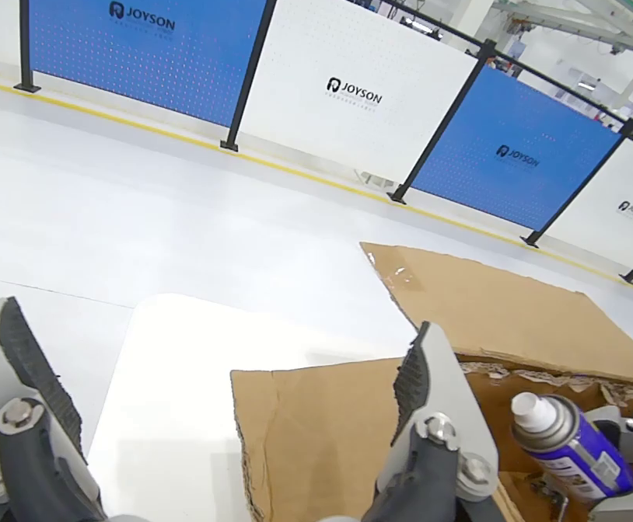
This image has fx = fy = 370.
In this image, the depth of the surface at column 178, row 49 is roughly 243 cm.
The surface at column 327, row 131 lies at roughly 297 cm from the camera.
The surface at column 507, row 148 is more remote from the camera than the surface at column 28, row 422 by 323 cm.
